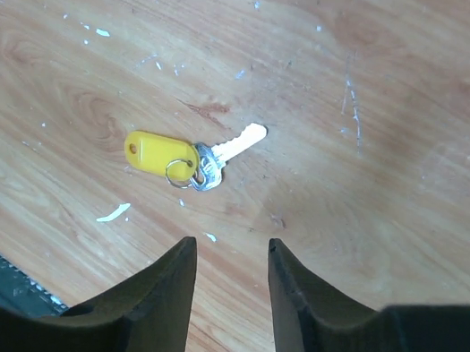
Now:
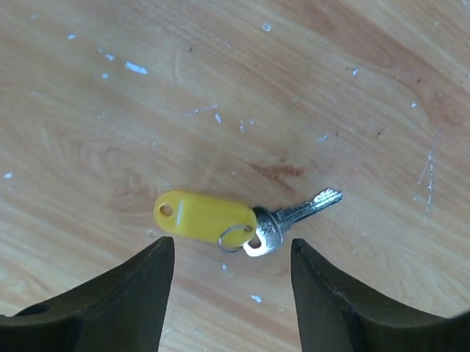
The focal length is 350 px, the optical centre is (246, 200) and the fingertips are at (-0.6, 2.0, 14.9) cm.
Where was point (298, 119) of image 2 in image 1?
[217, 58]
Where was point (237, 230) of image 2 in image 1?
[182, 164]
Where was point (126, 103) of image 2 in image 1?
[100, 61]
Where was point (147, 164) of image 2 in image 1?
[118, 110]
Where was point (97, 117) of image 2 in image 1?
[85, 75]
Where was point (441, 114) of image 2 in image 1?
[350, 33]
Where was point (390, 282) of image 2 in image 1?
[335, 229]
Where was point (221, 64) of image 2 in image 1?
[154, 18]
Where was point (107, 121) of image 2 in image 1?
[91, 77]
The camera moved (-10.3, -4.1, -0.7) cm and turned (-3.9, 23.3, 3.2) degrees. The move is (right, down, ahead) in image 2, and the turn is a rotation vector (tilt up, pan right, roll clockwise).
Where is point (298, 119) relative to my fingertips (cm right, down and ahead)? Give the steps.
Match in image 1: (217, 58)
Lens distortion: small
Without the rotation = (217, 58) rotated by (3.9, -23.3, -3.2) degrees = (45, 14)
Shift in x = 45 - 298 = -253 px
Pixels from centre = 45 - 246 = -201 px
Depth = (focal length × move right - pixels from centre × move ahead) / shift = (350 × (-10.3) - (-201) × (-0.7)) / (-253) = (-3605 - 140.7) / (-253) = -3745.7 / (-253) = 14.8 cm
Right of the camera = (x - centre x) × depth / focal length = (298 - 246) × 14.8 / 350 = 2.2 cm
Down from the camera = (y - centre y) × depth / focal length = (119 - 200) × 14.8 / 350 = -3.4 cm
Offset = (right, down, depth) - fingertips = (2.2, -3.4, 14.8) - (-0.6, 2.0, 14.9) = (2.8, -5.4, -0.1) cm
Between the fingers? no
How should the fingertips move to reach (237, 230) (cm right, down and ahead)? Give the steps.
Match in image 1: (182, 164)
Lens distortion: small
Without the rotation = (182, 164) rotated by (3.9, -23.3, -3.2) degrees = (8, 139)
Shift in x = 8 - 237 = -229 px
Pixels from centre = 8 - 246 = -238 px
Depth = (focal length × move right - pixels from centre × move ahead) / shift = (350 × (-10.3) - (-238) × (-0.7)) / (-229) = (-3605 - 166.6) / (-229) = -3771.6 / (-229) = 16.5 cm
Right of the camera = (x - centre x) × depth / focal length = (237 - 246) × 16.5 / 350 = -0.4 cm
Down from the camera = (y - centre y) × depth / focal length = (230 - 200) × 16.5 / 350 = 1.4 cm
Offset = (right, down, depth) - fingertips = (-0.4, 1.4, 16.5) - (-0.6, 2.0, 14.9) = (0.2, -0.6, 1.6) cm
Between the fingers? maybe
